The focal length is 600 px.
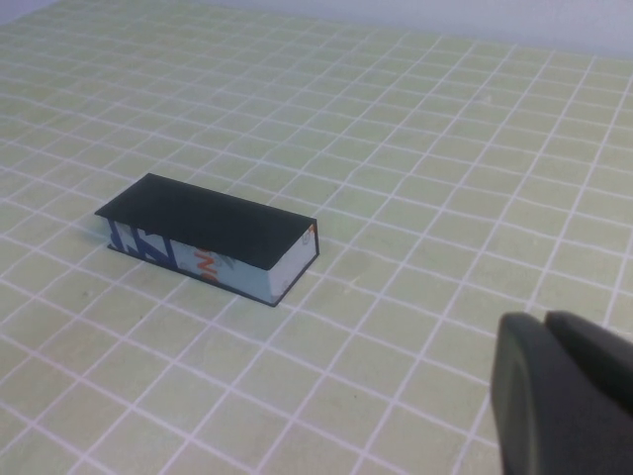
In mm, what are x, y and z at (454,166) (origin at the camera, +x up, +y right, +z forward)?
(82, 137, 587)

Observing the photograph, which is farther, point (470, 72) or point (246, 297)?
point (470, 72)

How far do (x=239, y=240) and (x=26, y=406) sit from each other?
17.8 centimetres

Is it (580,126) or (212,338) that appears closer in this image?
(212,338)

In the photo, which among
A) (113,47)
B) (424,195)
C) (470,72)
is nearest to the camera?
(424,195)

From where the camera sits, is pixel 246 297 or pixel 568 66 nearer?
pixel 246 297

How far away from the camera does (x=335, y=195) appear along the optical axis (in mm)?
563

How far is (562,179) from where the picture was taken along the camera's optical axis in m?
0.554

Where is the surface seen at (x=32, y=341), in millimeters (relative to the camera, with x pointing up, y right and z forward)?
(-66, -204, 438)

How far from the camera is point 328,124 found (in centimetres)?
67.5

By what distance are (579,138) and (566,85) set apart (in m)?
0.120

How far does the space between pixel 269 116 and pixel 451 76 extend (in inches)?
9.08

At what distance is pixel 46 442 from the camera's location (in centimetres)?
36.8

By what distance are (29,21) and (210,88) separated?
0.470m

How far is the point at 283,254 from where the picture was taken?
1.420 feet

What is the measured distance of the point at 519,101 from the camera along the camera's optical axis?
0.677 meters

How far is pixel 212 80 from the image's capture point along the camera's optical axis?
78.9 cm

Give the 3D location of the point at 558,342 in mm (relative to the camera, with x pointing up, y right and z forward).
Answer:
(-15, 41, 101)

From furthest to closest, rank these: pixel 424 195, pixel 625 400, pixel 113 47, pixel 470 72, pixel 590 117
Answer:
pixel 113 47 → pixel 470 72 → pixel 590 117 → pixel 424 195 → pixel 625 400

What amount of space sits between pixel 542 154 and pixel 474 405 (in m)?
0.312

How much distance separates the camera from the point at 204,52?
0.860 m

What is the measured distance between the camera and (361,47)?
830mm

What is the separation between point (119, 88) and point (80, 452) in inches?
21.93
